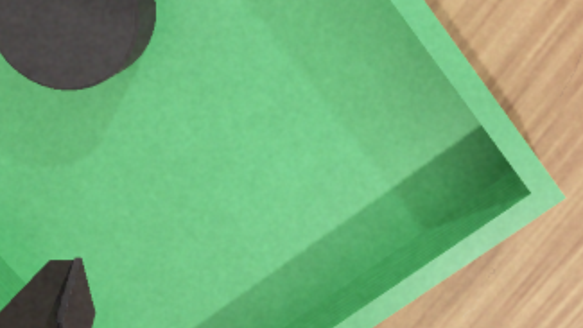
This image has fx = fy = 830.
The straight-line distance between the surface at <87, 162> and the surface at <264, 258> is 64 millimeters.
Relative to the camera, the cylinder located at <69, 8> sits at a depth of 229 millimeters.
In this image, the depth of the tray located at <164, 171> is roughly 262 millimeters.
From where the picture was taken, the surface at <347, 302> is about 254 millimeters away.
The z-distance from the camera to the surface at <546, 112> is 251 millimeters.
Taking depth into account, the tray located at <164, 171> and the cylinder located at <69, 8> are 59 millimeters apart.
